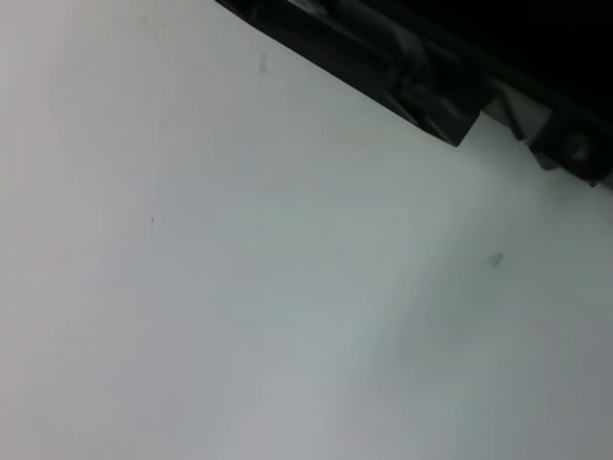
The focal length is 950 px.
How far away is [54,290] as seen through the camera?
372 millimetres

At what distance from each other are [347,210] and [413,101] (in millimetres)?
70

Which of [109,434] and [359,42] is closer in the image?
[359,42]

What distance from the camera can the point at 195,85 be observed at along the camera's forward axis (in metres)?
0.366

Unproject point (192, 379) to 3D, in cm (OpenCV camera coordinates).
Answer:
(-4.1, 5.4, 34.8)

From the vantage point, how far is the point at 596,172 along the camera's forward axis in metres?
0.226

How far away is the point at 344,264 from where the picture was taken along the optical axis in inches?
13.25

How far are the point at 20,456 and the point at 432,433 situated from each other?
0.518 feet

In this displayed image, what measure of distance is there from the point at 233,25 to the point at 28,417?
0.170 metres

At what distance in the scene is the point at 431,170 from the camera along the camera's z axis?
0.332 m

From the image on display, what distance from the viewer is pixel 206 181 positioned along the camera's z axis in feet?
1.172

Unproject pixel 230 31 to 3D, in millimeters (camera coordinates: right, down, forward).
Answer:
(-29, -77, 366)

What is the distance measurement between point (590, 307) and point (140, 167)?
0.173 m

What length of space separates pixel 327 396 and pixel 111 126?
13.6cm

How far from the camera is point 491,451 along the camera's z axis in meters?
0.316

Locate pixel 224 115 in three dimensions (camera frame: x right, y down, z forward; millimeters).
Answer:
(-31, -43, 360)

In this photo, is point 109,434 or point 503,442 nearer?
point 503,442

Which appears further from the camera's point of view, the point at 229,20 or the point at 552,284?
the point at 229,20

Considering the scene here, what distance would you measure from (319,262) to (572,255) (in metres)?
0.086

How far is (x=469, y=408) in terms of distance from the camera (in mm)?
319

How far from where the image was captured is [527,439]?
313 millimetres
